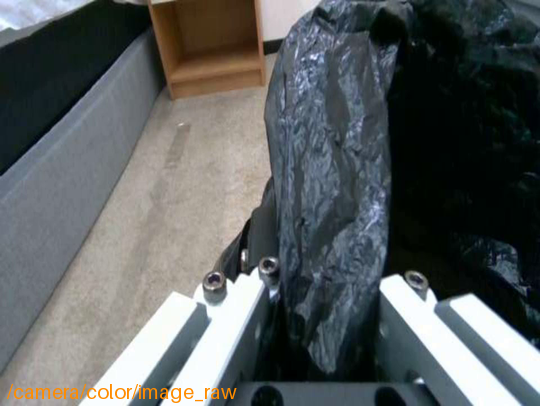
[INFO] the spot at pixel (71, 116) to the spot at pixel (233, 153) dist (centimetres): 41
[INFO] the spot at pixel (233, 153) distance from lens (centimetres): 83
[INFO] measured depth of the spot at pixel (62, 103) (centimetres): 65
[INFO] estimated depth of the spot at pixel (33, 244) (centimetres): 51
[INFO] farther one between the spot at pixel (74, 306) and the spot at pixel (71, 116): spot at pixel (71, 116)
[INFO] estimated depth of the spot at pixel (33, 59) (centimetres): 58
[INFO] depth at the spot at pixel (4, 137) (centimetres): 51
